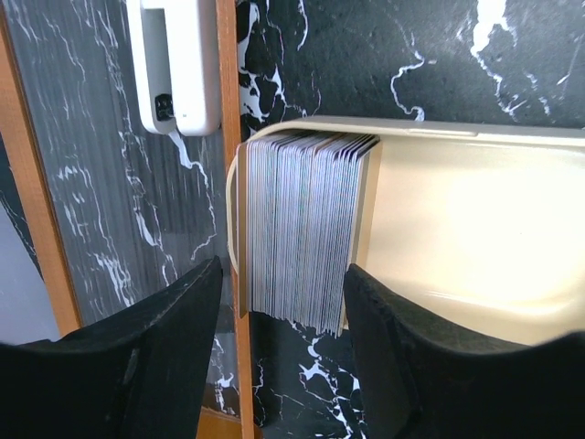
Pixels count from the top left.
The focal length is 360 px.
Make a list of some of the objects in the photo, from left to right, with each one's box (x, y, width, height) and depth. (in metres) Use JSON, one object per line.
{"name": "white plastic device", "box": [126, 0, 95, 136], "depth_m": 0.175}
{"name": "cream plastic tray", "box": [227, 116, 358, 228], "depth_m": 0.180}
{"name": "stack of white cards", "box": [246, 131, 133, 203], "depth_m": 0.148}

